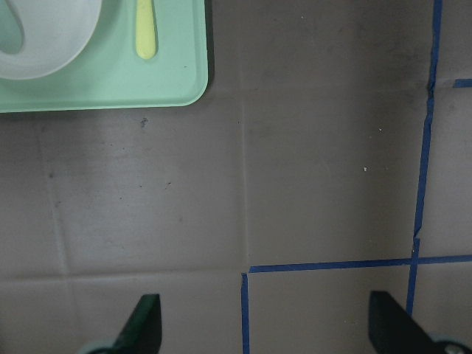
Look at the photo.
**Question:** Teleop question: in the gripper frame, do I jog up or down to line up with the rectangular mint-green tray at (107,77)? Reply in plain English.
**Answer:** To aim directly at the rectangular mint-green tray at (107,77), the end effector must shift, in its own frame, up.

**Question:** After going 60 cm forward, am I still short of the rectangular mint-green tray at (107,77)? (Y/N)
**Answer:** N

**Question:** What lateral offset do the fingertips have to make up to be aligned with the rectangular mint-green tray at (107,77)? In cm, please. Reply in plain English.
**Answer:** Compared with the fingertips, the rectangular mint-green tray at (107,77) sits off to the side by 16.7 cm left.

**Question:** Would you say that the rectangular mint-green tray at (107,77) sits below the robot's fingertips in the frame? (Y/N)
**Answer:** N.

